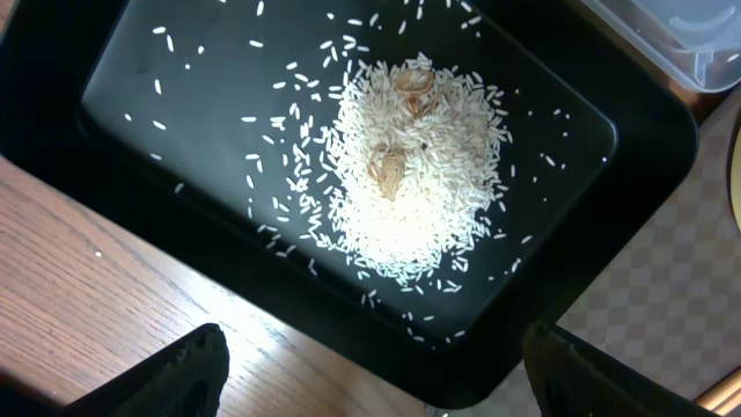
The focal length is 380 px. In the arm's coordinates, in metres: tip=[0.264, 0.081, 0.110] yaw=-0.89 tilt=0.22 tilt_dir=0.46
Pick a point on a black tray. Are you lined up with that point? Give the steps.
Black tray: at (73, 143)
Going straight down, the gripper lands at: (361, 220)
Error right in the picture ≈ -0.147 m
Error up in the picture ≈ 0.041 m
Picture right, in the arm's axes = (cos(yaw), sin(yaw)) = (cos(-0.89), sin(-0.89)) = (0.629, -0.777)
Picture up, in the arm's axes = (-sin(yaw), cos(yaw)) = (0.777, 0.629)
Move = error right * picture right + error up * picture up = -0.147 * (0.629, -0.777) + 0.041 * (0.777, 0.629) = (-0.061, 0.140) m
New position = tip + move = (0.264, 0.081) + (-0.061, 0.140) = (0.203, 0.221) m
Length of the move = sqrt((-0.061)^2 + 0.140^2) = 0.153 m
Lined up (within 0.02 m)? 0.153 >= 0.02, so no
